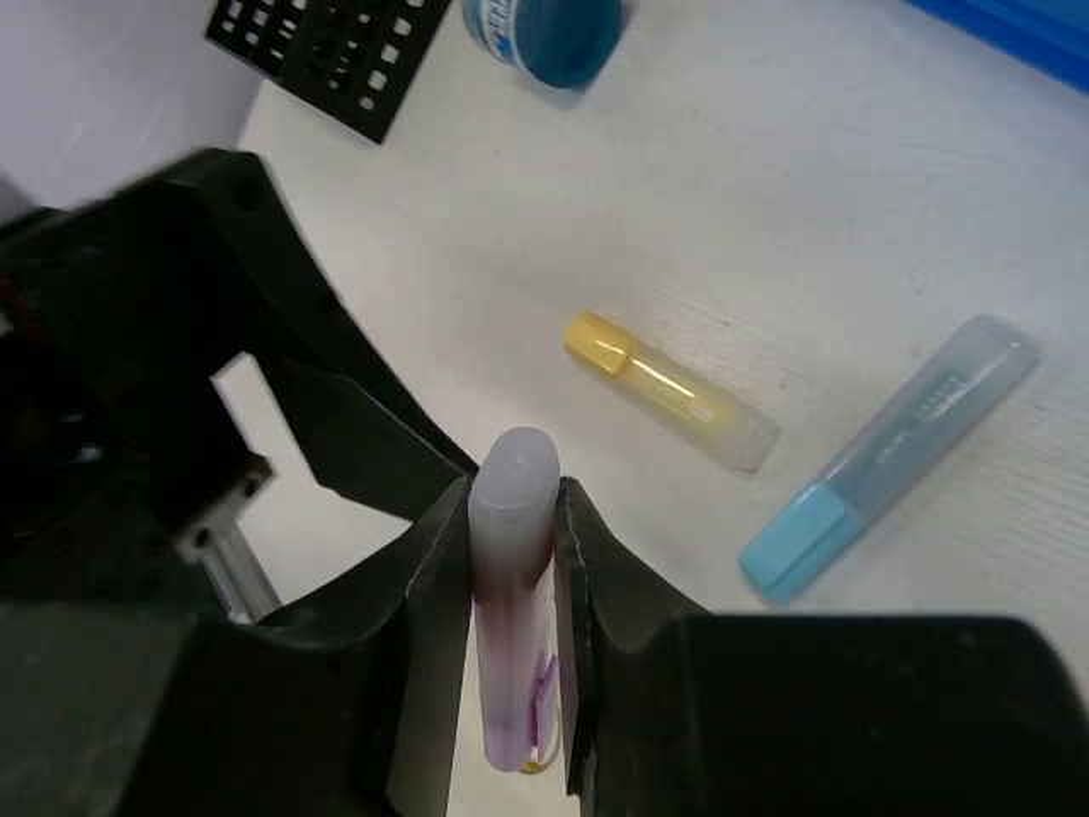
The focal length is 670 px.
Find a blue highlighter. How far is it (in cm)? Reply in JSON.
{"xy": [885, 460], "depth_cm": 21.7}
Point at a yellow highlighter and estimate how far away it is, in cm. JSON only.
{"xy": [672, 388], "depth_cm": 28.0}
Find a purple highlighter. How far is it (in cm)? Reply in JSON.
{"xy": [514, 596], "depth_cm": 12.8}
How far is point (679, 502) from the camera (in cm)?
28.1
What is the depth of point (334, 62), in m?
0.51
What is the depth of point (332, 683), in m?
0.05
